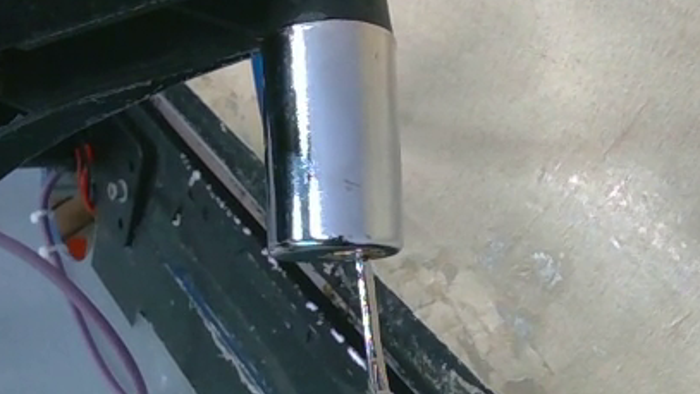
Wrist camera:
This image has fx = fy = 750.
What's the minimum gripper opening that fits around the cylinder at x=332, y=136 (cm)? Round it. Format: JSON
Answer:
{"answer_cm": 2}
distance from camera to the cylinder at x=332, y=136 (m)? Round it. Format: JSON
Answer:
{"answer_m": 0.13}
